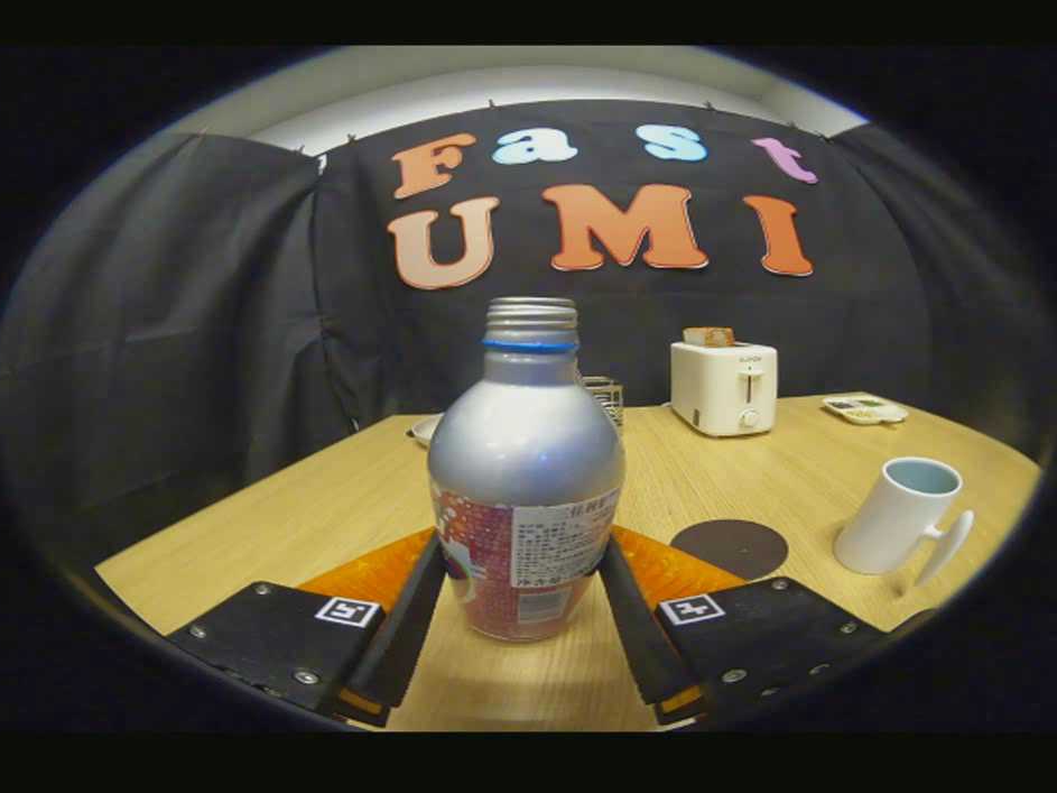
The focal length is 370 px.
Let's figure out how wide the silver bottle is.
1. 4.3 inches
2. 1.3 inches
3. 7.9 inches
4. 2.3 inches
4. 2.3 inches
What's the z-distance of the silver bottle from the camera?
1. 2.7 inches
2. 3.9 inches
2. 3.9 inches
